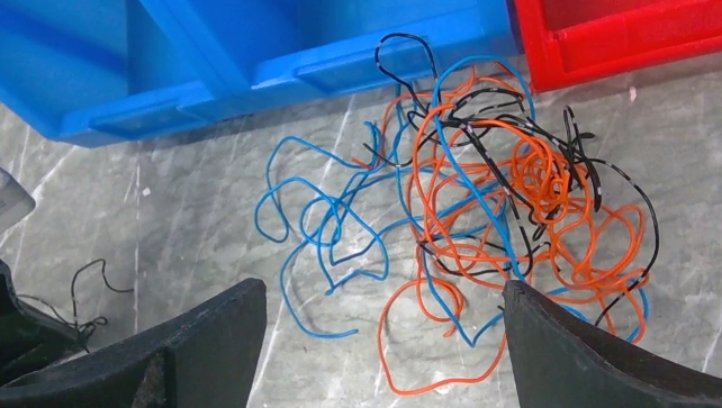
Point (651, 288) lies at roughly 9.0 inches from the camera.
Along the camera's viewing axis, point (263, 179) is 13.1 inches out.
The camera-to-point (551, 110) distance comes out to 10.2 inches.
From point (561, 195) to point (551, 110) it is 2.2 inches.
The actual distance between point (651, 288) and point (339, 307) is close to 6.8 inches.
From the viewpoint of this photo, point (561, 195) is 9.0 inches away.
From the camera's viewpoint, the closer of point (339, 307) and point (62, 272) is point (339, 307).
